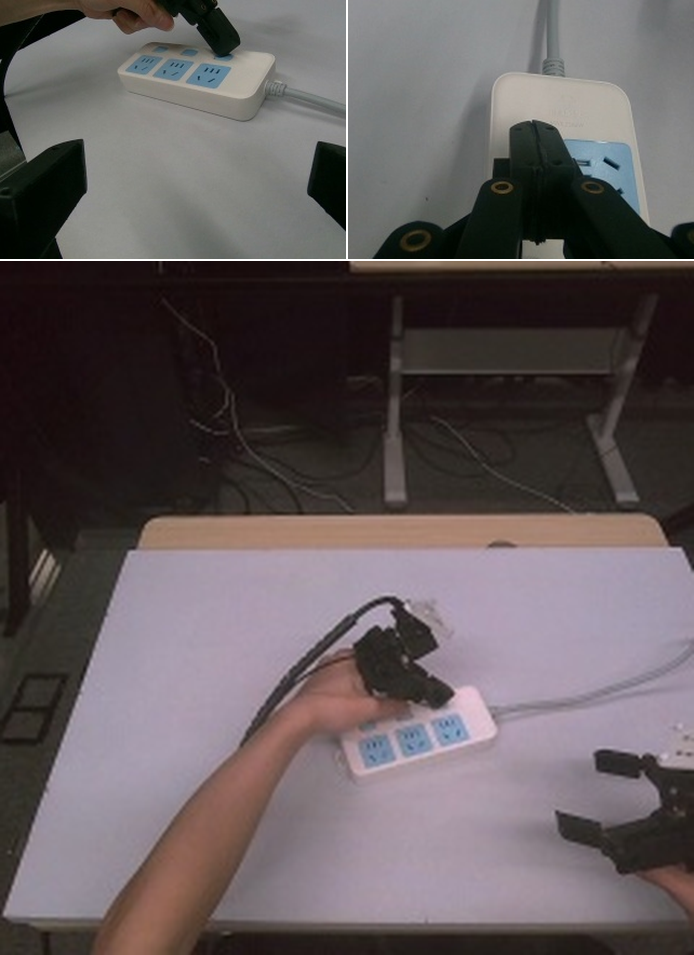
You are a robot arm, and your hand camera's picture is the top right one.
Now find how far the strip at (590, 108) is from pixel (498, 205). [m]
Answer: 0.08
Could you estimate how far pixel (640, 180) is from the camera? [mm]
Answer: 124
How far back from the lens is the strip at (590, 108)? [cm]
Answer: 13
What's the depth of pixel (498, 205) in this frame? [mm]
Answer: 63
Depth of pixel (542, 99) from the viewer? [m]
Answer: 0.13
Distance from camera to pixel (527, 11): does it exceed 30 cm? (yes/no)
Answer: no
